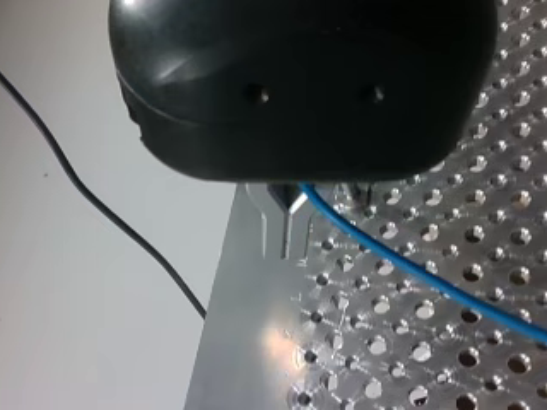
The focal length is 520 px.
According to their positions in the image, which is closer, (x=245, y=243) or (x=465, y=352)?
(x=465, y=352)

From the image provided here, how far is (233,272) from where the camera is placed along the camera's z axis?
28.8cm

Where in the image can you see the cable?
(433,284)

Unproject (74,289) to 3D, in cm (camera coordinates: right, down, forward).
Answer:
(-43.5, 18.5, 111.2)

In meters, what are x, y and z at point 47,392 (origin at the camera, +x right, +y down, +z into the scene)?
(-0.463, 0.383, 1.033)

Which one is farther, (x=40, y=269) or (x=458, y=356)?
(x=40, y=269)

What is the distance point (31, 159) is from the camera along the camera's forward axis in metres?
1.312

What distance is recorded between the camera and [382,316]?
254 mm

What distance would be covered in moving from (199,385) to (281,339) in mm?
49

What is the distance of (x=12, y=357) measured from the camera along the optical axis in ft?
3.559

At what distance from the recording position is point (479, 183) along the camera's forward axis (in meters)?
0.270

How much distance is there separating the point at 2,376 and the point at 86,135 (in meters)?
0.570

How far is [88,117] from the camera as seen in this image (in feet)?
4.112

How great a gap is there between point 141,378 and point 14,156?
0.714 m

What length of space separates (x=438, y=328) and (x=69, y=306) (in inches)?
39.84

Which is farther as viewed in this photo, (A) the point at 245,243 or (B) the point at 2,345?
(B) the point at 2,345

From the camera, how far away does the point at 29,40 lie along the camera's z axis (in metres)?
1.434

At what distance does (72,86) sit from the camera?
131.4 cm
